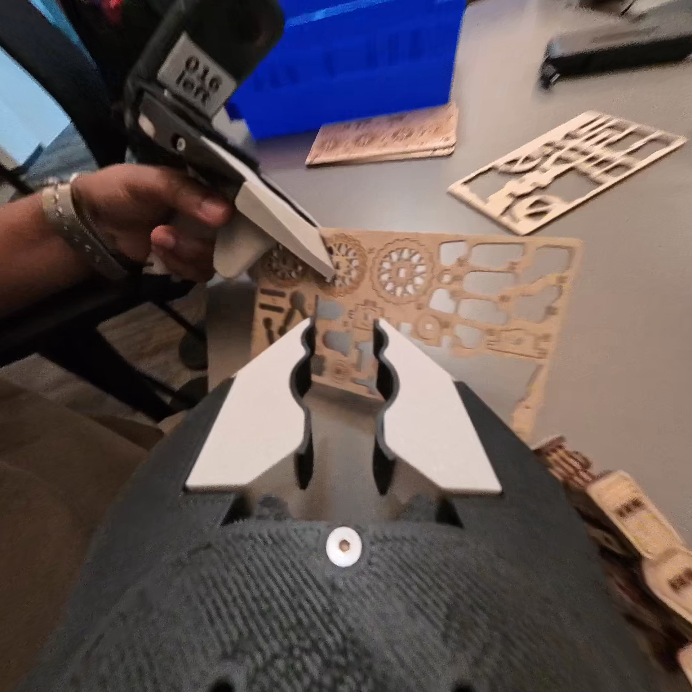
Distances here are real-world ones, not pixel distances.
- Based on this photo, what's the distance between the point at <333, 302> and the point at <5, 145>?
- 457.6 cm.
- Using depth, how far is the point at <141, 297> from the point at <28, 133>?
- 464.4 cm.
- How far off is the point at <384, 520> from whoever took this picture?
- 14.9 cm.
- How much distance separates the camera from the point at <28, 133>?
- 299.1 cm.
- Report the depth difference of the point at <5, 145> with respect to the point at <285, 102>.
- 242.2 cm.
